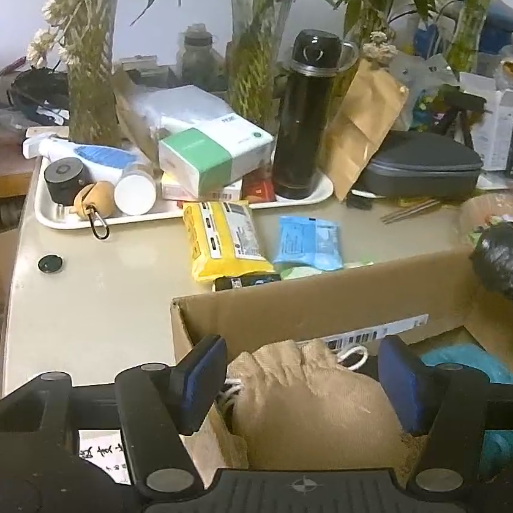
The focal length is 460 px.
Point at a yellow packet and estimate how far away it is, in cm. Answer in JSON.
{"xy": [223, 240], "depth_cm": 49.4}
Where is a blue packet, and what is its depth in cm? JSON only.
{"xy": [308, 243], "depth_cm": 55.1}
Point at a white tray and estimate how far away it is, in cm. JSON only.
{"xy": [54, 215], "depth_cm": 53.8}
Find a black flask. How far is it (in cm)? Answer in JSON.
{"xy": [315, 60], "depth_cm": 55.0}
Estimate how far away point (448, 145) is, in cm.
72.2
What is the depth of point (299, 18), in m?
1.108
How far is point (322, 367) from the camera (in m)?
0.249
